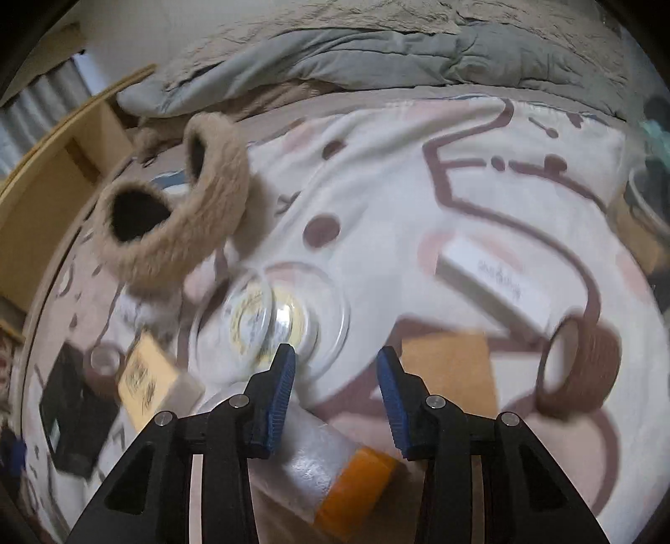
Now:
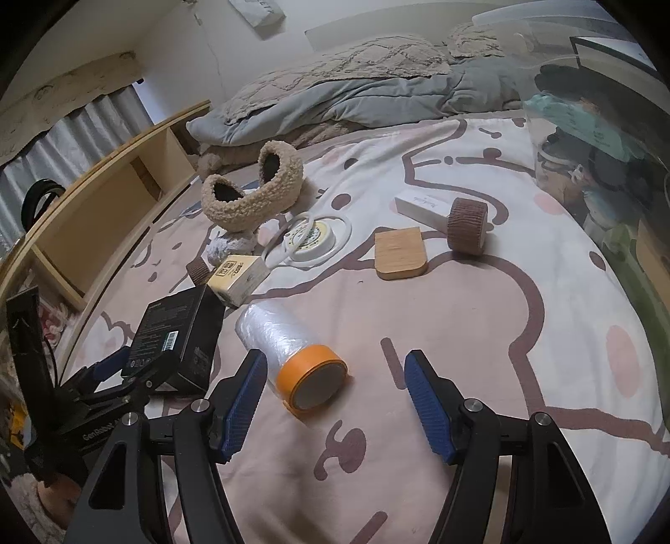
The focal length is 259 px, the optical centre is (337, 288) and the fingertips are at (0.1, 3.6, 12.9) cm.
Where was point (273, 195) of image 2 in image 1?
[191, 232]
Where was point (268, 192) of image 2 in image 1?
[182, 227]
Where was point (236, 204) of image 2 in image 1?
[133, 253]
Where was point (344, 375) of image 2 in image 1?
out of view
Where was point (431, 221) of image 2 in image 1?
[502, 313]
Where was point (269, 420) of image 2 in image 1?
out of view
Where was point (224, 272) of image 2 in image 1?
[133, 386]
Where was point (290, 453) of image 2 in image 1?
out of view
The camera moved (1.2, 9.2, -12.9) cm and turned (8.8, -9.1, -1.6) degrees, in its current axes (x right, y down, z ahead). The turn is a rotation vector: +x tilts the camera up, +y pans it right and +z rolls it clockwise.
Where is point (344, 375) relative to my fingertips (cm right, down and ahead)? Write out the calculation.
Match in image 1: out of view, so can't triangulate
Depth ≈ 14.5 cm
Right of the camera ≈ 0.4 cm
Down from the camera ≈ 5.1 cm
From the fingertips = (right, down, depth) - fingertips = (0.4, 5.1, 14.5) - (0.1, 3.6, 12.9) = (0.3, 1.5, 1.6) cm
Between the fingers? maybe
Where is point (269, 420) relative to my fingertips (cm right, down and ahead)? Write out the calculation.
Match in image 1: out of view, so can't triangulate
Depth ≈ 14.9 cm
Right of the camera ≈ -4.4 cm
Down from the camera ≈ 8.6 cm
From the fingertips = (right, down, depth) - fingertips = (-4.4, 8.6, 14.9) - (0.1, 3.6, 12.9) = (-4.5, 5.0, 2.0) cm
Between the fingers? no
